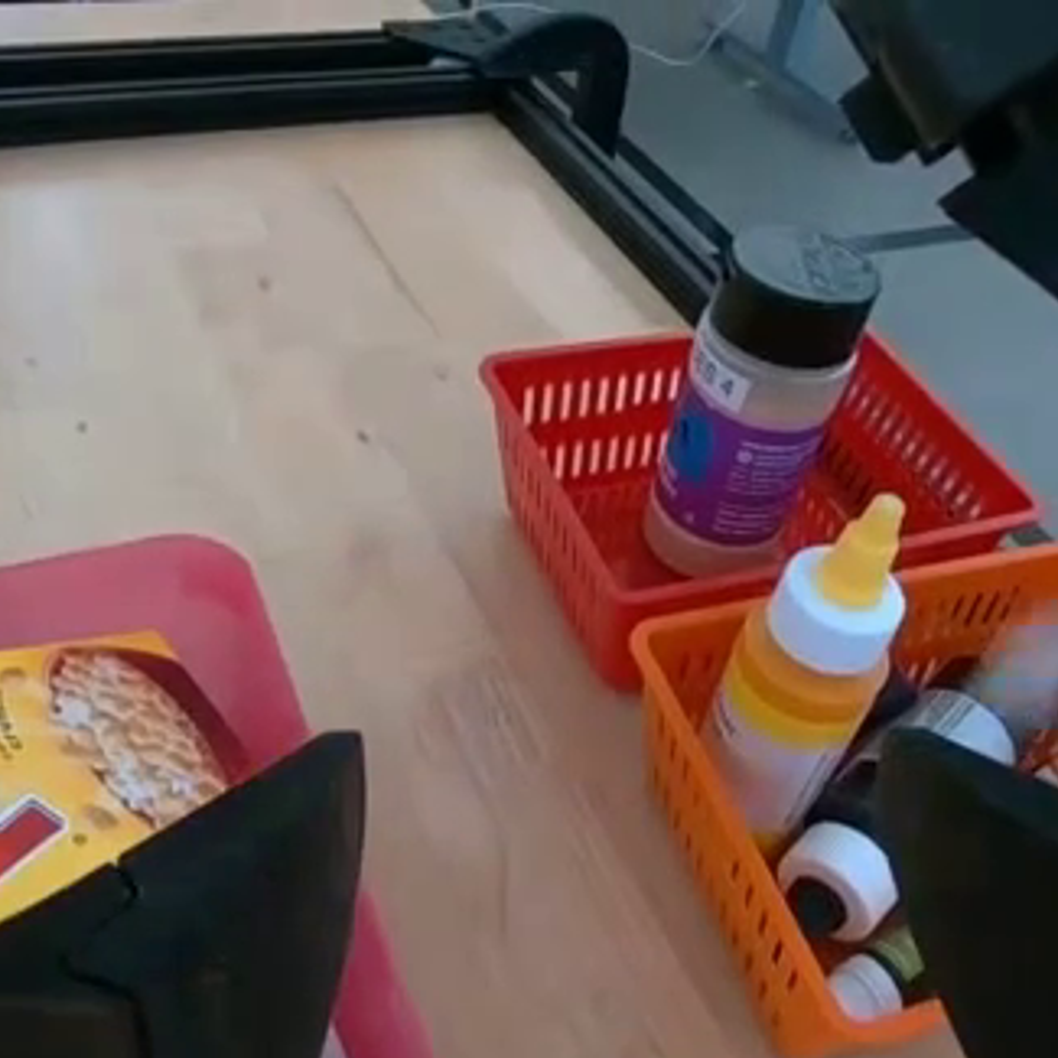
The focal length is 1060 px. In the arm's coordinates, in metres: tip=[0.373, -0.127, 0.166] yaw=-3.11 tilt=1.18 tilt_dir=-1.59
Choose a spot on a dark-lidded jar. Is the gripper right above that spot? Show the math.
Dark-lidded jar: pixel (750, 398)
Going straight down, the gripper lands: below the image
Error right in the image ≈ 0.065 m
Error up in the image ≈ 0.194 m
Image right, in the arm's axes = (cos(yaw), sin(yaw)) = (cos(-3.11), sin(-3.11)) = (-1.000, -0.032)
Image up, in the arm's axes = (-sin(yaw), cos(yaw)) = (0.032, -1.000)
Move = error right × image right + error up × image up = 0.065 × (-1.000, -0.032) + 0.194 × (0.032, -1.000) = (-0.059, -0.196) m
New position = tip + move = (0.373, -0.127) + (-0.059, -0.196) = (0.314, -0.323) m
Length of the move = √((-0.059)² + (-0.196)²) = 0.205 m
Lined up (within 0.02 m)? 0.205 ≥ 0.02, so no
